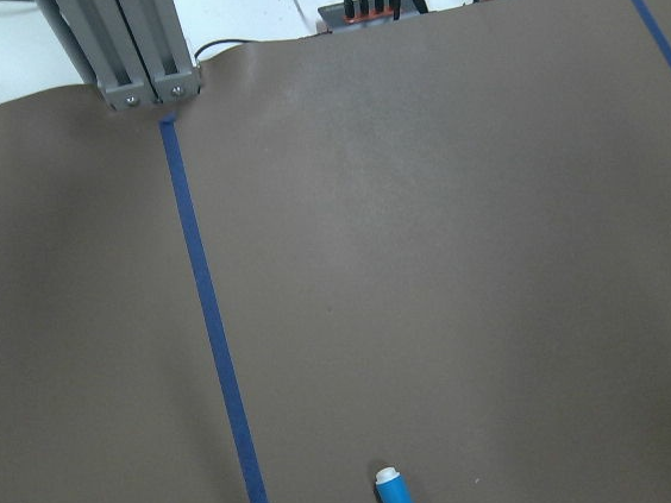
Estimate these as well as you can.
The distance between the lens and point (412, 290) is 0.368 metres.
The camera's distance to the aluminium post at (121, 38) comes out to 0.345 metres.
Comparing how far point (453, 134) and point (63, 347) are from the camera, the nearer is point (63, 347).
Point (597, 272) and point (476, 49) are 0.197 metres apart.
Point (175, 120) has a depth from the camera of 0.403 metres.
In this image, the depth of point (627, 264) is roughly 0.382 metres.
